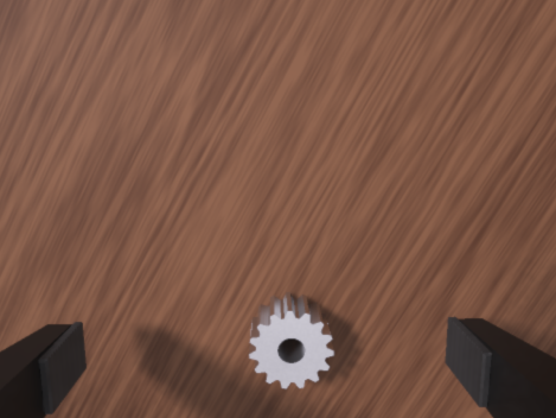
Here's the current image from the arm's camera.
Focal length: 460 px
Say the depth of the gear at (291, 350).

5.4in.

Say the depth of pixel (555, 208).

5.3in.

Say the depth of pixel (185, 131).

5.1in.

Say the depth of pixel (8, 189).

5.2in.

